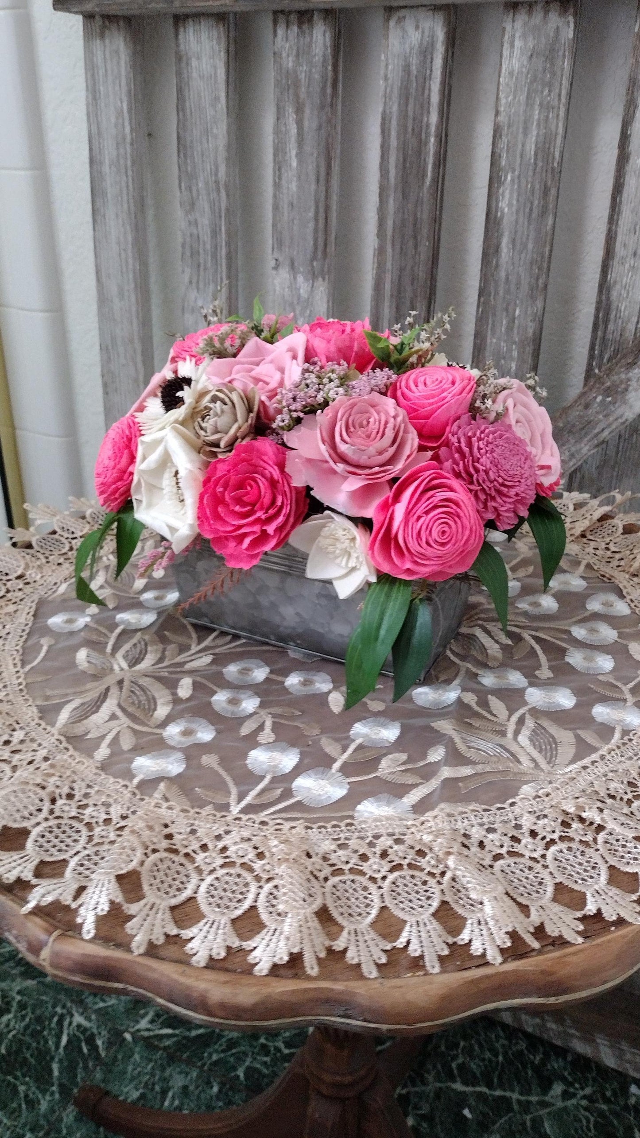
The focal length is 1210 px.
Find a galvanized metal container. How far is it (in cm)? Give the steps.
Position in the image: (296, 604)
Edge pixels: (178, 588), (458, 625)
Size in the image = √((458 - 178)² + (625 - 588)²) = 282 px
Physical size ≈ 21.7 cm
Depth = focal length × physical size / size in the image = 1210 × 21.7 / 282 = 93.1 cm
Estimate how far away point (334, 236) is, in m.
1.333
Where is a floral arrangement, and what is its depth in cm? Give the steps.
Position in the image: (333, 468)
Edge pixels: (104, 440), (551, 502)
Size in the image = √((551 - 104)² + (502 - 440)²) = 451 px
Physical size ≈ 31.5 cm
Depth = focal length × physical size / size in the image = 1210 × 31.5 / 451 = 84.5 cm
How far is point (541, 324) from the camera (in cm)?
124.3
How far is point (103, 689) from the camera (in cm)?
90.0
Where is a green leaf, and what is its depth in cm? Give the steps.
Position in the image: (375, 635)
Edge pixels: (347, 708), (397, 577)
Size in the image = √((397 - 347)² + (708 - 577)²) = 140 px
Physical size ≈ 9.5 cm
Depth = focal length × physical size / size in the image = 1210 × 9.5 / 140 = 82.1 cm
